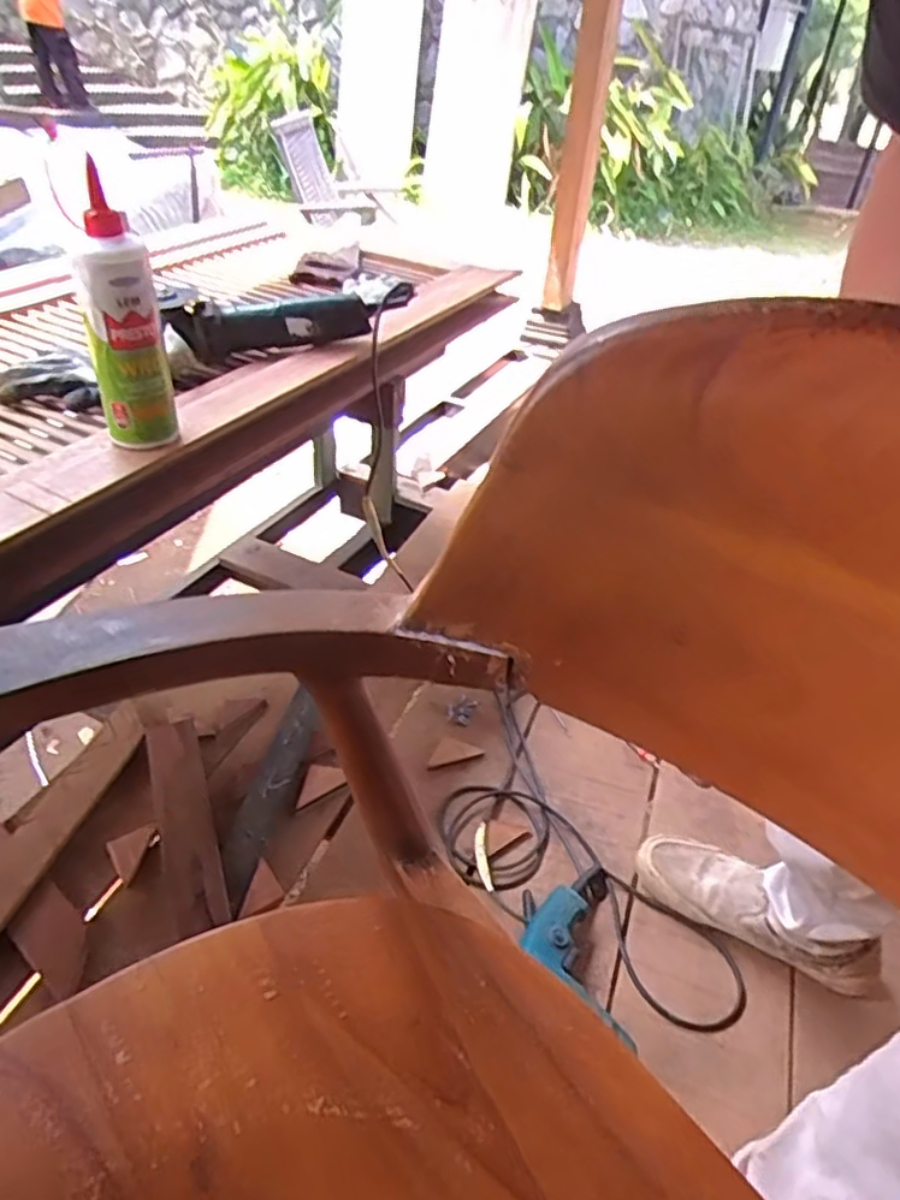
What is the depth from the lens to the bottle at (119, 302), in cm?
68.6
